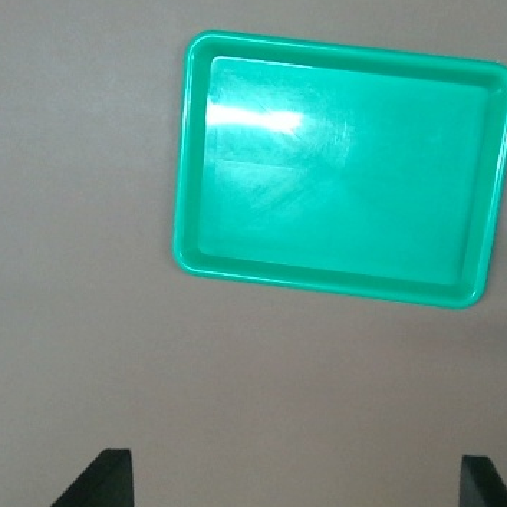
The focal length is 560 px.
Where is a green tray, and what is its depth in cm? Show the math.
Position in the image: (342, 170)
Edge pixels: (182, 152), (500, 188)
Size in the image = √((500 − 182)² + (188 − 152)²) = 320 px
Real size ≈ 33.3 cm
Distance from the camera = focal length × real size ÷ size in the image = 560 × 33.3 ÷ 320 = 58.3 cm
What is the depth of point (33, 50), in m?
0.589
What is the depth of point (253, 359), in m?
0.645
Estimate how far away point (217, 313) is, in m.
0.636
